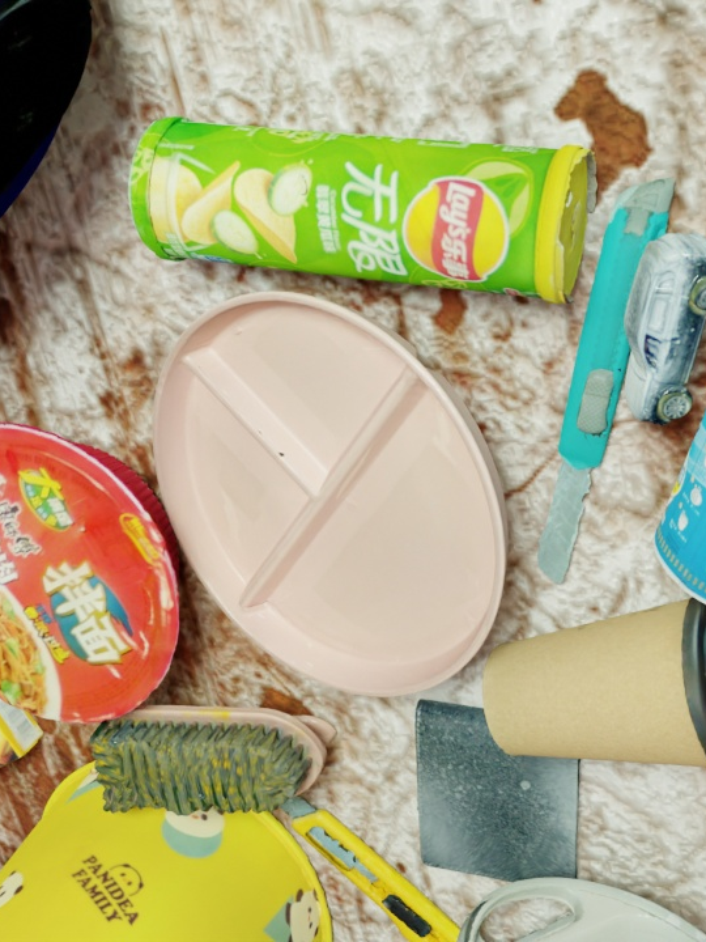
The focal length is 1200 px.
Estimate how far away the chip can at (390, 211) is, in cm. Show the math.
Opposite edges: (127, 193), (588, 223)
Real size across the line of sight ~ 22.1 cm
Size in pixels = sqrt((588 - 127)**2 + (223 - 193)**2) = 462 px
Depth = focal length * real size / size in pixels = 1200 * 22.1 / 462 = 57.4 cm
